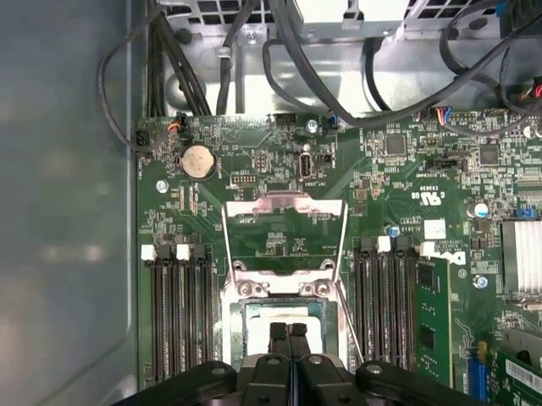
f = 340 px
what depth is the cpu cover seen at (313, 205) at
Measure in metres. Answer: The camera is 0.206 metres from the cpu cover seen at (313, 205).
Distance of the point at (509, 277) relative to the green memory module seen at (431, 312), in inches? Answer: 2.4 inches
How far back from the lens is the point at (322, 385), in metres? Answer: I'd estimate 0.093 metres.
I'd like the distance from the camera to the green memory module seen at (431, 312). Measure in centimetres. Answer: That's 18.2 centimetres.
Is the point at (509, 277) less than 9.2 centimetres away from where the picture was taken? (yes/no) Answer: no
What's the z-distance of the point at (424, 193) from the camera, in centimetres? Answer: Roughly 20.7 centimetres from the viewpoint.
